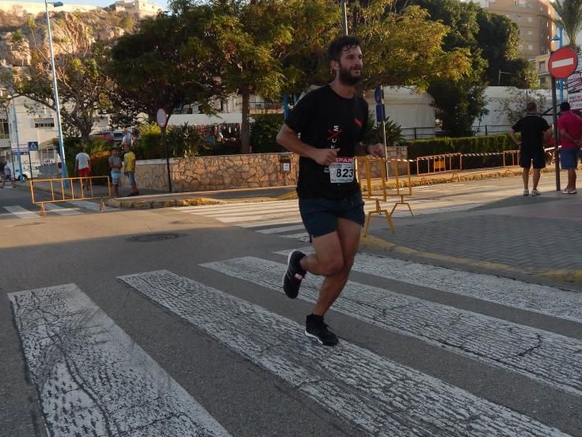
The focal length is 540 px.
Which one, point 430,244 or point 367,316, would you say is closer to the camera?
point 367,316

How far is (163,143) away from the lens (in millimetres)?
19880

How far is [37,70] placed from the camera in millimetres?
34152

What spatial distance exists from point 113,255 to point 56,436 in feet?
17.2

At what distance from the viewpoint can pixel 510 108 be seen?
1325 inches

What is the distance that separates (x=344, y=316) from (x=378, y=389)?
1.39 m

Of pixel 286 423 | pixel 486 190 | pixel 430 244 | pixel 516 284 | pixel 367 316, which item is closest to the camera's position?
pixel 286 423

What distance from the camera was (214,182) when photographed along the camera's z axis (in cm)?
1998

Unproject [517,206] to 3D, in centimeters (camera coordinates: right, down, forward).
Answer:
(438, -24, 1041)

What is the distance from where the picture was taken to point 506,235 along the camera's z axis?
750 centimetres

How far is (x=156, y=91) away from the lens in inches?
1014

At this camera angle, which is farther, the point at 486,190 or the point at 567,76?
the point at 486,190

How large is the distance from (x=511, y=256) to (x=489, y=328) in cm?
257

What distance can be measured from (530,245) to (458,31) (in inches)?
1928

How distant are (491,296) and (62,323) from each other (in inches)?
145

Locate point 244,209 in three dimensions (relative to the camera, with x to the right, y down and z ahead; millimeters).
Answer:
(-1176, -231, 13664)

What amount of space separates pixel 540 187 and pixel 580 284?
1128 centimetres

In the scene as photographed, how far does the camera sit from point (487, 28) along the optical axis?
188 feet

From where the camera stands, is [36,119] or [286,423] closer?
[286,423]

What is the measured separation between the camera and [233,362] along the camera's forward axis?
136 inches

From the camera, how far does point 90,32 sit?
39.5 metres

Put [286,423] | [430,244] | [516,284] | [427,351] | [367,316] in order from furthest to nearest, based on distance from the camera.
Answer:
1. [430,244]
2. [516,284]
3. [367,316]
4. [427,351]
5. [286,423]

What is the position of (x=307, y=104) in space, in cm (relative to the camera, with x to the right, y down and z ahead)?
(11, -76, 360)
